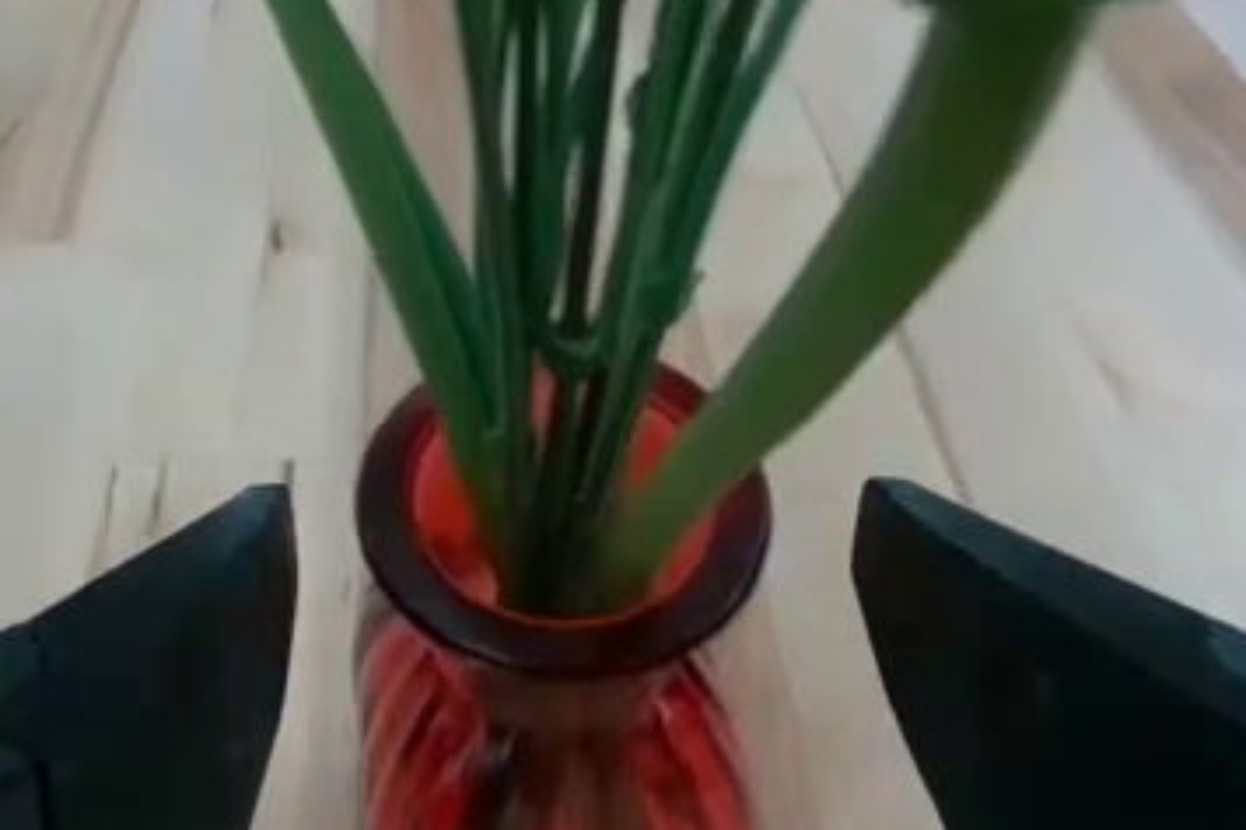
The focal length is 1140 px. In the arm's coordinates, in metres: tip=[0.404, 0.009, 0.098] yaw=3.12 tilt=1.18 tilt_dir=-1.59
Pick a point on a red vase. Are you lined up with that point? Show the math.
Red vase: pixel (558, 814)
Spot straight below the gripper: (588, 533)
Gap right in the image: about -0.003 m
Gap up in the image: about -0.014 m
Image right, in the arm's axes = (cos(yaw), sin(yaw)) = (cos(3.12), sin(3.12)) = (-1.000, 0.022)
Image up, in the arm's axes = (-sin(yaw), cos(yaw)) = (-0.022, -1.000)
Move = gap right * image right + gap up * image up = -0.003 * (-1.000, 0.022) + (-0.014) * (-0.022, -1.000) = (0.003, 0.014) m
Goal = tip + move = (0.404, 0.009) + (0.003, 0.014) = (0.407, 0.023) m
Distance to move = sqrt(0.003^2 + 0.014^2) = 0.014 m
Lined up (within 0.02 m)? 0.014 < 0.02, so yes
